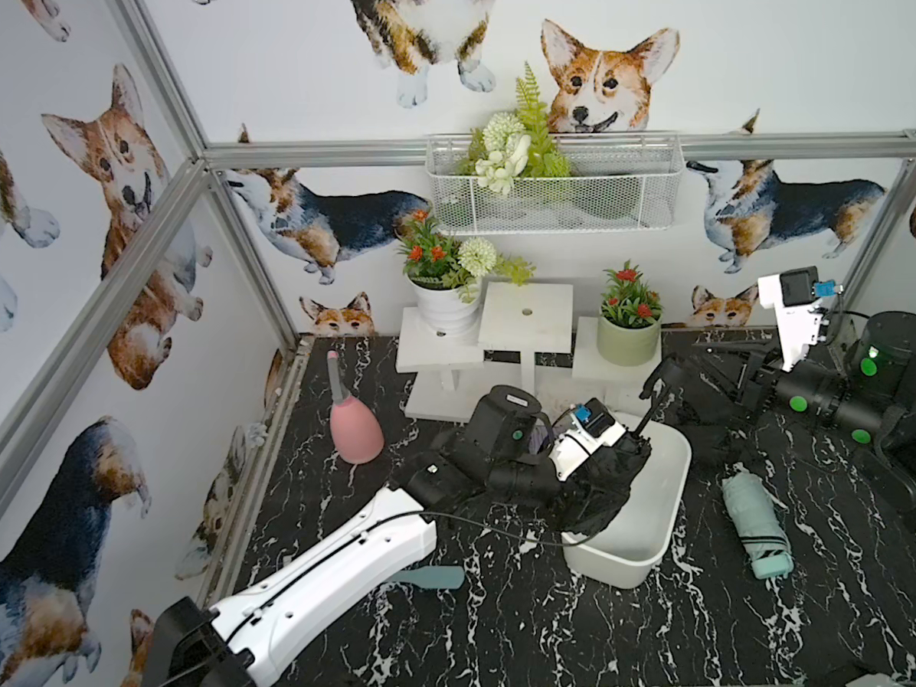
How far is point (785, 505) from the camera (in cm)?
98.2
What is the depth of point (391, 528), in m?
0.50
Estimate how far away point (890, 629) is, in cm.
84.6
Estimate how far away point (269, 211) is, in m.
1.04
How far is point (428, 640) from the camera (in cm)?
84.3
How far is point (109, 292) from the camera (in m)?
0.71
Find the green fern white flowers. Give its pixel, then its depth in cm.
(507, 148), 80.7 cm
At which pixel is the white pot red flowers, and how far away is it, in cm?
(443, 280), 90.3 cm
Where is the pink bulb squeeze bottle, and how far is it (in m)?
(358, 436), 0.998 m
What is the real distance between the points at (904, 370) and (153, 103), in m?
1.03
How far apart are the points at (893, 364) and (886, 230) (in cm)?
76.0
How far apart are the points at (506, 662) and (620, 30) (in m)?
0.93
